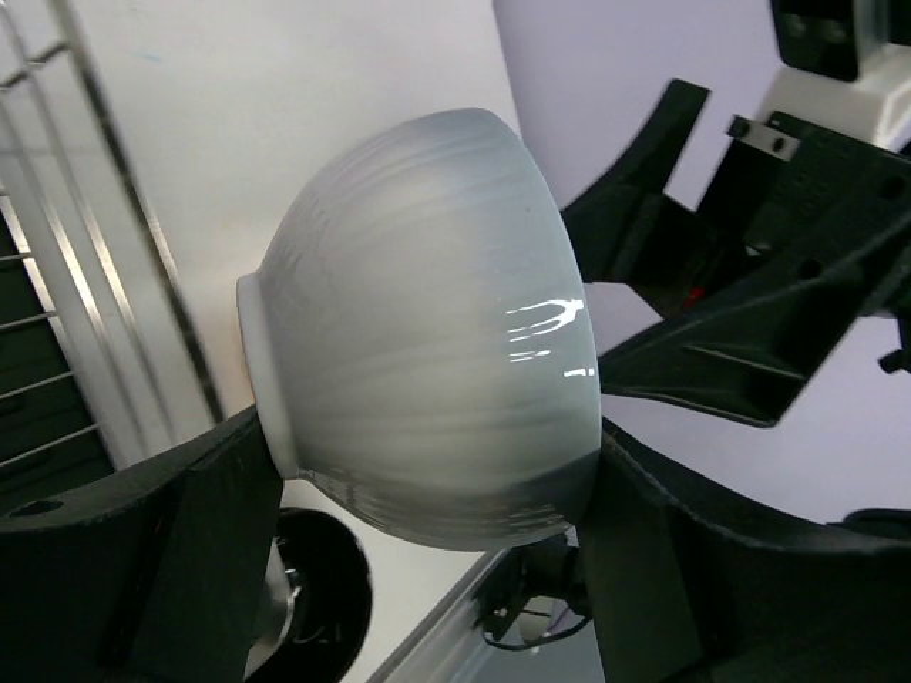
Test: the white bowl @ x=427, y=370 width greater than 20 centimetres? Answer yes or no. -> No.
Say the depth of the white bowl @ x=427, y=370. [cm] No need to be exact. Digits only. -> 11
